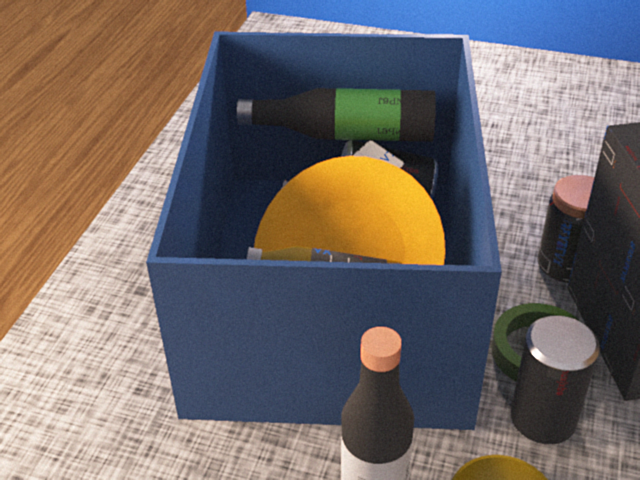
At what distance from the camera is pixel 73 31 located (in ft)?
10.194

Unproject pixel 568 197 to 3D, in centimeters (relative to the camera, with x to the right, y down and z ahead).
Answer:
(27.4, -4.7, 96.5)

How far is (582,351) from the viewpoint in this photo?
79.1 centimetres

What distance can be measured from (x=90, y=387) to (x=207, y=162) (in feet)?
0.902

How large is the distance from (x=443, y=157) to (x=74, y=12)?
2.443 meters

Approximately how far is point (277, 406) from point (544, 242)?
1.225 ft

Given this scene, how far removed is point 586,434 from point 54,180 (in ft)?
6.316

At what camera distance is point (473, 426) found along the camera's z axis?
2.860ft

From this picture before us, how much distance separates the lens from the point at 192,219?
90.4 centimetres

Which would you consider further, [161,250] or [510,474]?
[510,474]

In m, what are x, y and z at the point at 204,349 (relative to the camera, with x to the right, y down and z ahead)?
(-0.108, 0.102, 0.816)

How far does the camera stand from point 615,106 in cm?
130.2

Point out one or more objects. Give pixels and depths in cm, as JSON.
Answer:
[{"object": "can", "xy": [553, 379], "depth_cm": 79.3}]

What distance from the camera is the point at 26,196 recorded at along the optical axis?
7.923ft

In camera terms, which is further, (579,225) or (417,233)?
(579,225)

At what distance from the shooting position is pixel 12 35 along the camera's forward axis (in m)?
3.093

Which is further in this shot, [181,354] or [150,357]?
[150,357]

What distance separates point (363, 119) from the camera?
3.310 ft
